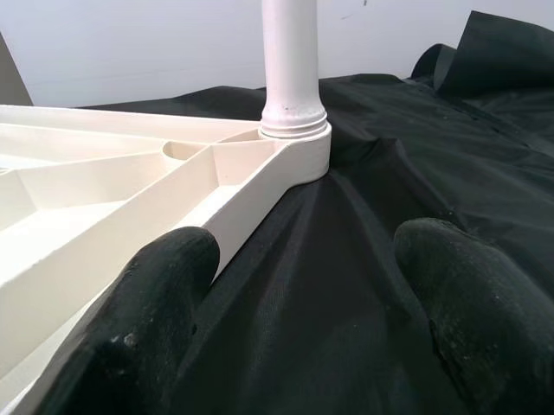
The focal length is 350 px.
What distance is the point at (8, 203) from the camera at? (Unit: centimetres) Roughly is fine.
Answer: 21 centimetres
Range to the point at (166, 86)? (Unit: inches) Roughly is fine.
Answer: 18 inches
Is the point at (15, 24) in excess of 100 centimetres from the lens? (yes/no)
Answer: No
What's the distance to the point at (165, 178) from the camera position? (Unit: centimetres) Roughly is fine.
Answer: 19 centimetres
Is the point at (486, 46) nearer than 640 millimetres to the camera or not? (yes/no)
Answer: Yes
